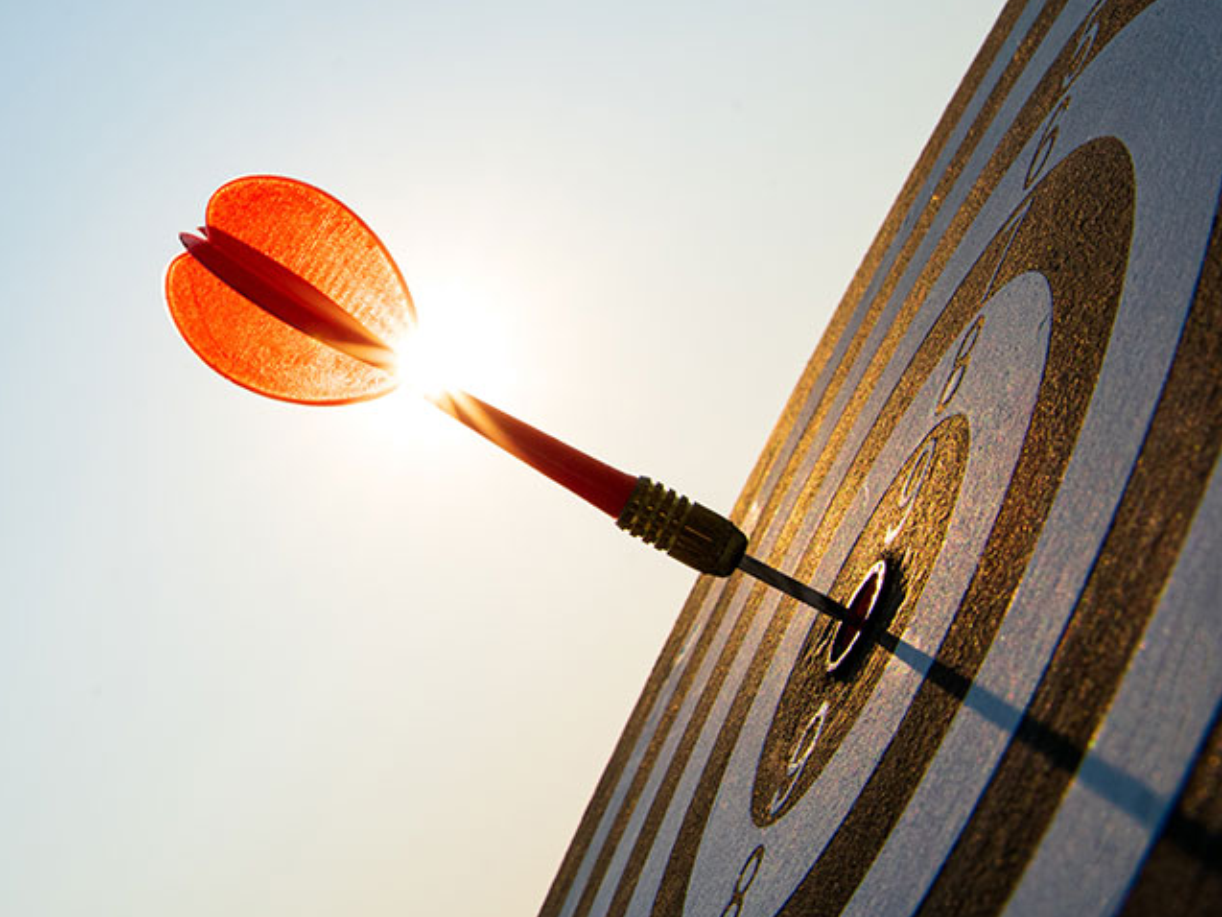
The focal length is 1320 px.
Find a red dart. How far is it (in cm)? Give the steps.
Position in the image: (346, 336)
Edge pixels: (185, 236), (845, 616)
Apparent size = sqrt((845 - 185)^2 + (616 - 236)^2) = 762 px
True size ≈ 11.0 cm
Distance = focal length * true size / apparent size = 1320 * 11.0 / 762 = 19.1 cm
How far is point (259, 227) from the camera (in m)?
0.191
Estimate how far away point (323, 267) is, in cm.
19.2
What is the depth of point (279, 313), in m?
0.187
